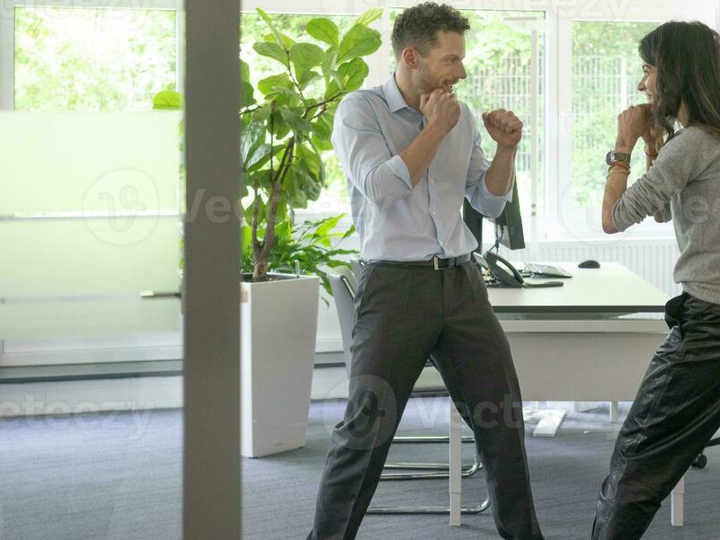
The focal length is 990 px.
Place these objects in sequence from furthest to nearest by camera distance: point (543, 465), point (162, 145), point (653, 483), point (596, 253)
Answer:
1. point (596, 253)
2. point (543, 465)
3. point (653, 483)
4. point (162, 145)

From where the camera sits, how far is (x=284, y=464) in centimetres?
365

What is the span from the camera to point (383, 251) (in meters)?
2.45

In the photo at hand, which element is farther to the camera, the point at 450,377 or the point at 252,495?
the point at 252,495

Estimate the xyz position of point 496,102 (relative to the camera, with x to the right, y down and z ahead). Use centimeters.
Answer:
(81, -99, 579)

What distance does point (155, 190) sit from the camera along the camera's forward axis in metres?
1.73

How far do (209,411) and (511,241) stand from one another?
6.01 feet

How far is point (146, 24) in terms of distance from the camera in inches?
69.7

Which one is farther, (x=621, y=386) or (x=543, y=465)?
(x=543, y=465)

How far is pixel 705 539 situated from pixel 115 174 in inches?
81.8

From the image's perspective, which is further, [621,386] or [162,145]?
[621,386]

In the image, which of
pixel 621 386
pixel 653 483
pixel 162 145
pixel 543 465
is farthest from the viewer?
pixel 543 465

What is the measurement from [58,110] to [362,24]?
2.50m

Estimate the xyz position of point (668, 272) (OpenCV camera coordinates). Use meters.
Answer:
(1.84, 0.02, 5.81)

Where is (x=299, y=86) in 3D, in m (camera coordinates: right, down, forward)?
(-0.24, -0.75, 4.01)

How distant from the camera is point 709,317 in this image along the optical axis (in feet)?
6.96

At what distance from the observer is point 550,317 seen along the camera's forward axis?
10.1 ft

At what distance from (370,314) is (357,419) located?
26 cm

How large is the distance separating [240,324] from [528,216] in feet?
14.3

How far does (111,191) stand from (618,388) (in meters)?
1.88

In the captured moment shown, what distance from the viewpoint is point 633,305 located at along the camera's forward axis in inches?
119

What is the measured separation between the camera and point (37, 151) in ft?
5.88

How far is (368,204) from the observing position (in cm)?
253
